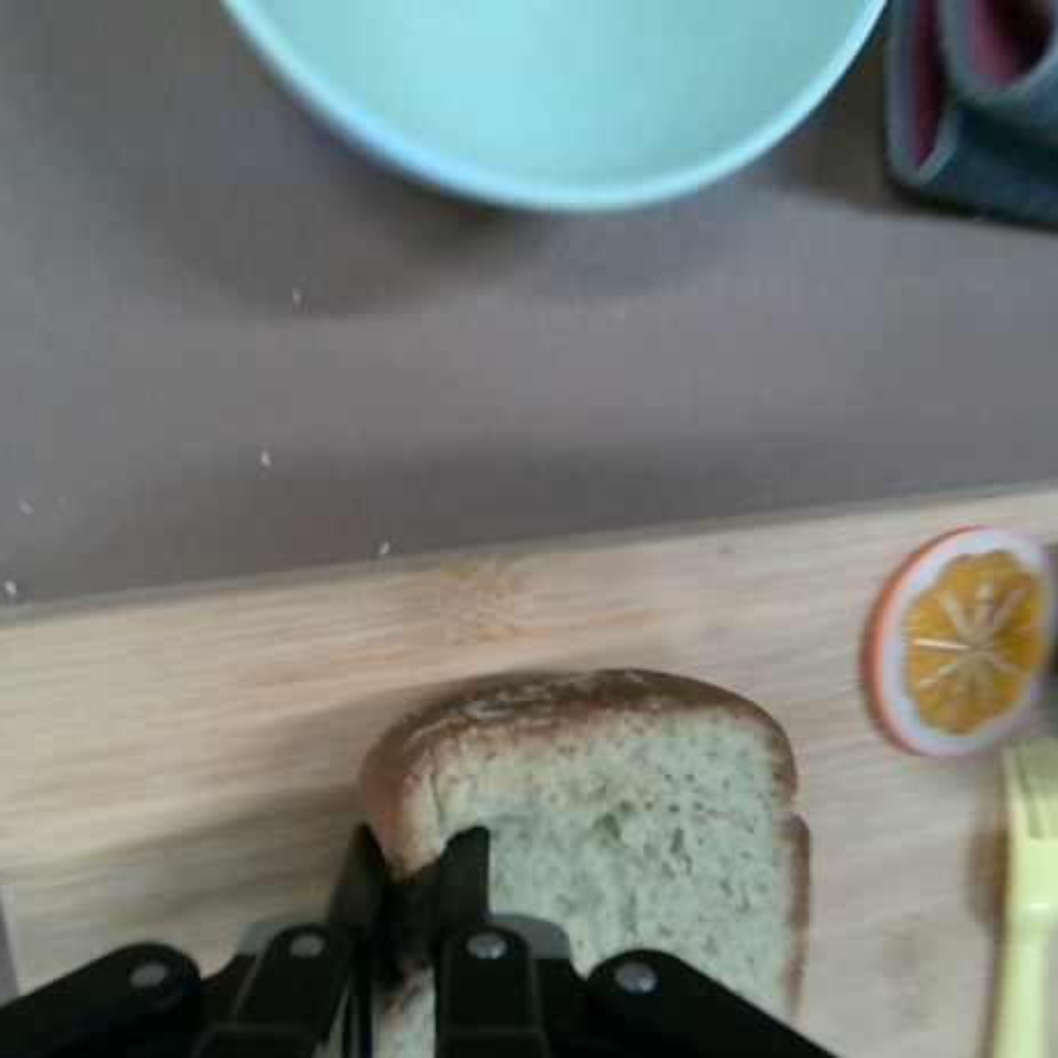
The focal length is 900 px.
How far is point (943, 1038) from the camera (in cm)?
24.8
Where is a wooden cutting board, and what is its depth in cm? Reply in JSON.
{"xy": [167, 738], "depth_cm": 17.2}
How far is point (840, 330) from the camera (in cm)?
21.2
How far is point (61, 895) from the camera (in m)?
0.171
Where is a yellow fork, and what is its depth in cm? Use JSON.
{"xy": [1047, 817], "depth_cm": 23.0}
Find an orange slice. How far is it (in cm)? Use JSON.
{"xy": [966, 621], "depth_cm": 21.6}
